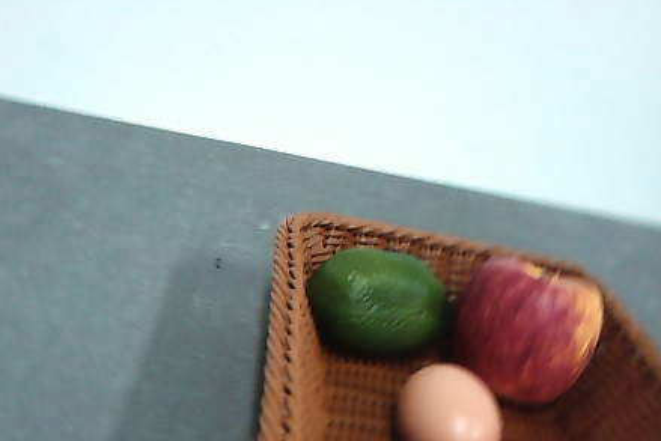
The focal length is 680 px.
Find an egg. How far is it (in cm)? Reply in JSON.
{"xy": [449, 411], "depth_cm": 29.9}
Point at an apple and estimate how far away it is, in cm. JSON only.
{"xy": [529, 321], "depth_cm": 34.0}
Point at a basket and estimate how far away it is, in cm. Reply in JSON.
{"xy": [630, 411], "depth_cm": 33.3}
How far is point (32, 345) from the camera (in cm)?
35.8
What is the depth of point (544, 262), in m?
0.42
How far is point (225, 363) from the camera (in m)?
0.38
